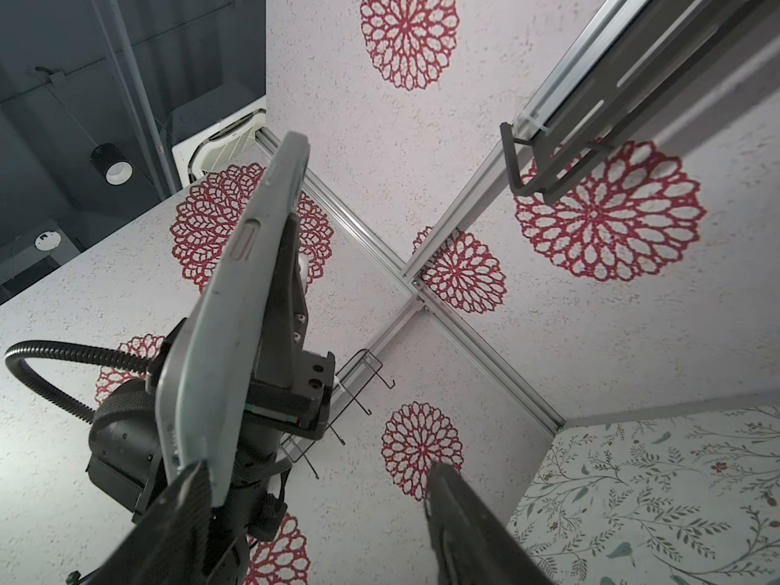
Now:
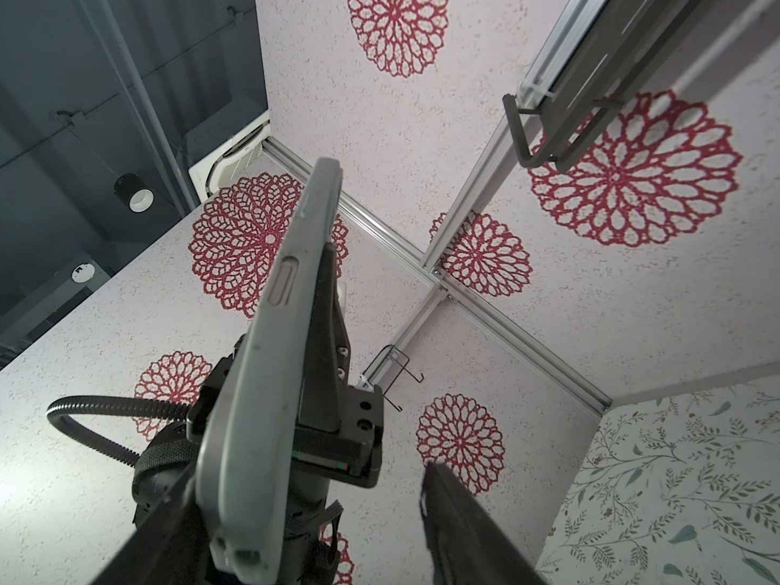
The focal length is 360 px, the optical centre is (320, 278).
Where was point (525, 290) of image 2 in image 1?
[498, 310]
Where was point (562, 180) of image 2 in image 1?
[544, 211]
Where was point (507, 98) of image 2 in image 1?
[504, 126]
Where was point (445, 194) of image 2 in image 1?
[433, 209]
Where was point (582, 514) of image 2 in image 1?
[530, 526]
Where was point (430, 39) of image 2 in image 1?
[436, 57]
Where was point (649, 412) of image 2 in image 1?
[598, 435]
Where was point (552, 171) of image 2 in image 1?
[537, 201]
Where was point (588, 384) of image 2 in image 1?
[545, 405]
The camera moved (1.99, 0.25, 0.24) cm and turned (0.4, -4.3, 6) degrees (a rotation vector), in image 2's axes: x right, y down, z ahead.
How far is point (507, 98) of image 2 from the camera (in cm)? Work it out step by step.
Same point in image 1: (504, 126)
Lens distortion: small, but non-square pixels can throw off triangulation
Depth ≈ 44.2 cm
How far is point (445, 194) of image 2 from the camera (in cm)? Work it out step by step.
Same point in image 1: (433, 209)
Lens distortion: small
Corrected for the turn = (433, 209) rotated by (-0.4, 4.3, -6) degrees = (455, 197)
Shift in x = 455 - 445 = 10 px
Pixels from centre = 455 - 320 = 135 px
Depth = (focal length * move right - pixels from centre * move ahead) / shift = (360 * 1.99 - 135 * 0.24) / 10 = (716.4 - 32.4) / 10 = 684 / 10 = 68.4 cm
